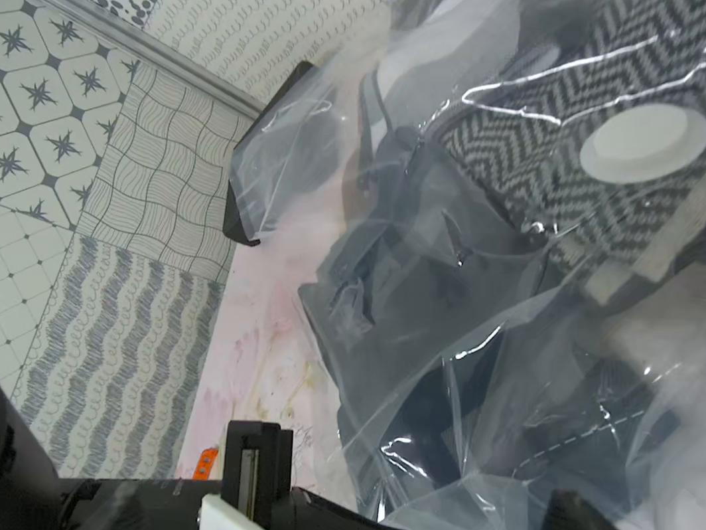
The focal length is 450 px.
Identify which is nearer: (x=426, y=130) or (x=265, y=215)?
(x=426, y=130)

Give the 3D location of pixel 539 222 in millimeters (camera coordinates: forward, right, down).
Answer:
(280, 115, -25)

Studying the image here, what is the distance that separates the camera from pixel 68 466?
26.67 inches

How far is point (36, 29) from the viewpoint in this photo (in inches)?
27.18

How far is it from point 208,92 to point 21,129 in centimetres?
31.9

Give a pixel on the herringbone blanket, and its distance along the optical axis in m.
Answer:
(639,58), 0.257 m

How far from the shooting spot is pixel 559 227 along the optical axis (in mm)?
268

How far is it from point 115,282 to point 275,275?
293mm

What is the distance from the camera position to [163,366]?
2.541ft

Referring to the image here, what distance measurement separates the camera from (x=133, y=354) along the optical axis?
2.443ft

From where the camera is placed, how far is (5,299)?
642 millimetres

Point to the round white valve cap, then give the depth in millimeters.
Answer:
(646,148), 239 millimeters

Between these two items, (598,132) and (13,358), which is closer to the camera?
(598,132)

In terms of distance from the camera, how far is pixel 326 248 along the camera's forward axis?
569 millimetres

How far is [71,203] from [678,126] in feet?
2.560

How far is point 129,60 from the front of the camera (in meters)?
0.775

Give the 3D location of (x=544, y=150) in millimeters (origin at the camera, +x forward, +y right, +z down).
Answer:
(289, 122, -68)

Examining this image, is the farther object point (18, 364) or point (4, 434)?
point (18, 364)

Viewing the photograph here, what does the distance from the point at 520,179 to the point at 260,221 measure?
45.5cm
